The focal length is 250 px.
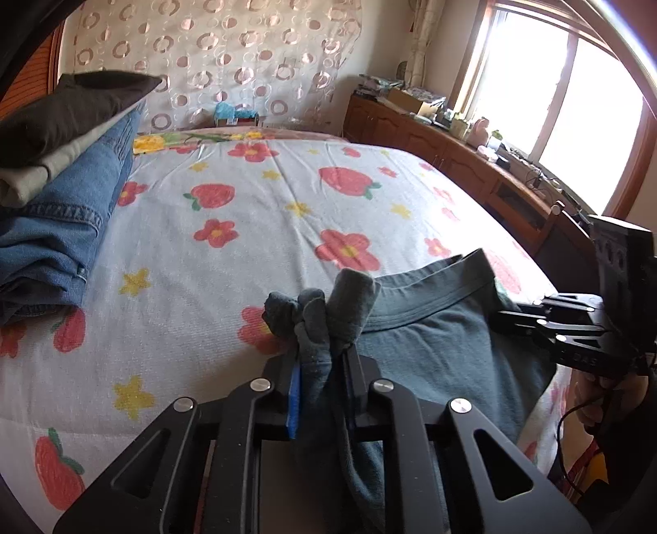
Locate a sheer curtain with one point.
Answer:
(230,62)

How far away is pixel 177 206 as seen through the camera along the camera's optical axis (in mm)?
190

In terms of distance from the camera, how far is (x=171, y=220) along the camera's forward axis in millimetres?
177

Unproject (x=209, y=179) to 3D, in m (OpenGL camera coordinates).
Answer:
(-0.115, 0.100, -0.227)

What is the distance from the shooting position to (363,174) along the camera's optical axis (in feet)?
1.014

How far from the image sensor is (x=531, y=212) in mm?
907

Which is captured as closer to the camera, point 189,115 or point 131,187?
point 131,187

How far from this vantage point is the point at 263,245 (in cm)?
18.1

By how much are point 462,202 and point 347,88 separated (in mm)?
1902

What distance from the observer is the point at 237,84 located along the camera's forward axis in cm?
131.2

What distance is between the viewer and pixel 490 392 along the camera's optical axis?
0.132 metres

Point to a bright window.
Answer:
(546, 95)

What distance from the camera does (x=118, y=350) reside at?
10.2 centimetres

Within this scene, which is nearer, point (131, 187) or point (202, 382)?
point (202, 382)

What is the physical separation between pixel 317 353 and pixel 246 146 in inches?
11.98

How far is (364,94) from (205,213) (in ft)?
6.744

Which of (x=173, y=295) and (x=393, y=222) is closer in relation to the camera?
(x=173, y=295)

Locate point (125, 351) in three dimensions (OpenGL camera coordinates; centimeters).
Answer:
(-10.7, -4.0, -10.3)
